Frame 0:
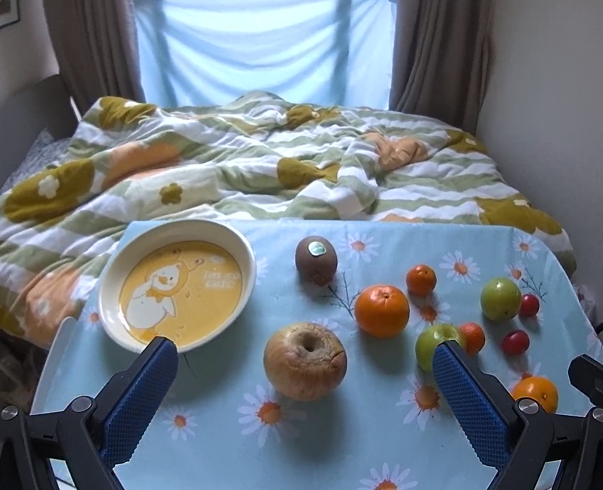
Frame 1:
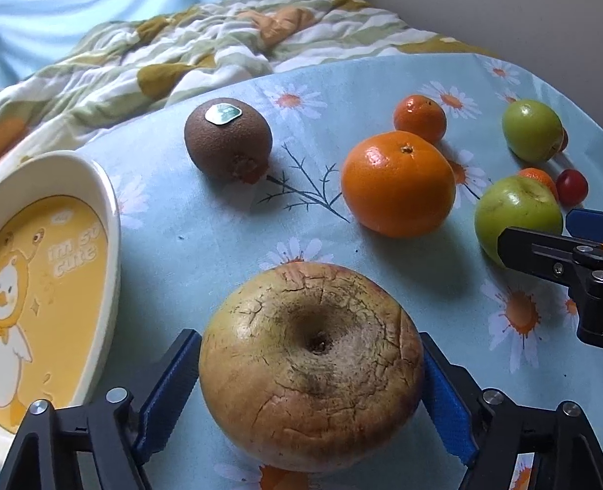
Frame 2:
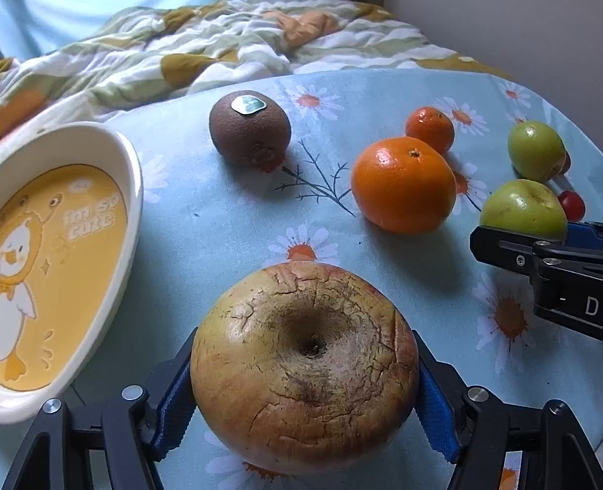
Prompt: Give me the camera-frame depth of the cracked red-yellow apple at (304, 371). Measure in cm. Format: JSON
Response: {"estimate_cm": 6.8}

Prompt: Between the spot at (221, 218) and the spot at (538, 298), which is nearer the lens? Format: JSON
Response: {"estimate": "spot at (538, 298)"}

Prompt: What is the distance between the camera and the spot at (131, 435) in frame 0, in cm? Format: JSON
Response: {"estimate_cm": 6.5}

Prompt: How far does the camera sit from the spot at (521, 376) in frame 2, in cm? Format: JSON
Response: {"estimate_cm": 12.9}

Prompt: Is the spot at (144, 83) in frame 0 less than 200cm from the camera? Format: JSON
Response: {"estimate": true}

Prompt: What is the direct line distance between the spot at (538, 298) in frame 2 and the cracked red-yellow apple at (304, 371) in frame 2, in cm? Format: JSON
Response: {"estimate_cm": 7.7}

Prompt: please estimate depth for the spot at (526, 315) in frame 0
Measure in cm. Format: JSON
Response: {"estimate_cm": 30.0}

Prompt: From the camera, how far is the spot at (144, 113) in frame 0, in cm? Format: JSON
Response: {"estimate_cm": 89.4}

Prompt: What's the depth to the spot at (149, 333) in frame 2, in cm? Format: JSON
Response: {"estimate_cm": 13.3}

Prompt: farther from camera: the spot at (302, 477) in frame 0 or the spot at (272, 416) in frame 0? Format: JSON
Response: {"estimate": "spot at (272, 416) in frame 0"}

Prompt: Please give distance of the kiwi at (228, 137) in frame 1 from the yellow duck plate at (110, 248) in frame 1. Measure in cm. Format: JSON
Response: {"estimate_cm": 8.2}

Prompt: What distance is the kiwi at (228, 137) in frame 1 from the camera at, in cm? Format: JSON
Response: {"estimate_cm": 15.0}

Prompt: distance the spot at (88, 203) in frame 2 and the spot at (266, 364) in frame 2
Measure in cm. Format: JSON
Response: {"estimate_cm": 16.8}

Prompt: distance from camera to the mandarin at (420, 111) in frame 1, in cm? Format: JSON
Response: {"estimate_cm": 17.2}

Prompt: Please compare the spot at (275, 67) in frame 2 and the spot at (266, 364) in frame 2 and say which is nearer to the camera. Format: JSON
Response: {"estimate": "spot at (266, 364) in frame 2"}

